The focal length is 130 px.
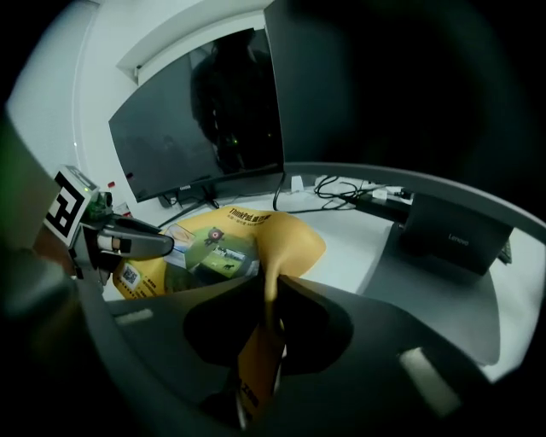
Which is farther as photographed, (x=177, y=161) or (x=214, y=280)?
(x=177, y=161)

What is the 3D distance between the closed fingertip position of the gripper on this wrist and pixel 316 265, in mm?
92

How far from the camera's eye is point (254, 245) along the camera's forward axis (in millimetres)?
169

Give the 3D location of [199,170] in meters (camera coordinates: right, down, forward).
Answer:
(-0.200, -0.119, 0.308)

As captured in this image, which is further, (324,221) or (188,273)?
(324,221)

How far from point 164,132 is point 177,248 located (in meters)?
0.321

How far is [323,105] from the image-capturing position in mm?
112

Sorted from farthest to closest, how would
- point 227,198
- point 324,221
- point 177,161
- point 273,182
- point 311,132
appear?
point 227,198 → point 273,182 → point 177,161 → point 324,221 → point 311,132

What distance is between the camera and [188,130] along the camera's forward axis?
0.249 m

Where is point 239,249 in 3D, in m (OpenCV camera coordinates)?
(-0.046, 0.047, 0.166)

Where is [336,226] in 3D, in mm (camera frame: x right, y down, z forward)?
(123, 24, 237)

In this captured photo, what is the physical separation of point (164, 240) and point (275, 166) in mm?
263

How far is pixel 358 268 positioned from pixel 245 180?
1.314 ft

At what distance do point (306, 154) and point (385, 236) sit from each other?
19.4cm

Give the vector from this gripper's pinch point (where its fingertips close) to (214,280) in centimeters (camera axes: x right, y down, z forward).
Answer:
(-6.6, 2.8, 3.4)

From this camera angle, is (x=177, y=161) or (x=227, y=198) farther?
(x=227, y=198)

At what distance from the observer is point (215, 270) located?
14.8cm

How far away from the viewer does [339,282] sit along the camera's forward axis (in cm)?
13.9

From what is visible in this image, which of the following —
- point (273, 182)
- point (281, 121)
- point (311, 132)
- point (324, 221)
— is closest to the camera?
point (311, 132)

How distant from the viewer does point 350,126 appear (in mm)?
103

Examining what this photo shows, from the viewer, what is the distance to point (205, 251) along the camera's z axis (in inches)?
6.41

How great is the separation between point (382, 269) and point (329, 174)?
0.138 m

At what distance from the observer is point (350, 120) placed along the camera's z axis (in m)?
0.100

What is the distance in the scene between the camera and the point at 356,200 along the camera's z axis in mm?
270

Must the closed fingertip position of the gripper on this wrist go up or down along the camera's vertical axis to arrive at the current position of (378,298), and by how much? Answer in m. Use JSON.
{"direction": "down", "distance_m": 0.036}

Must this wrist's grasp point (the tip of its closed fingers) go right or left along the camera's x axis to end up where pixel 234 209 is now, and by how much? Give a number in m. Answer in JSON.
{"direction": "left", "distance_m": 0.063}

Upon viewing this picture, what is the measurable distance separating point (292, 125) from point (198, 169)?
10.70 inches
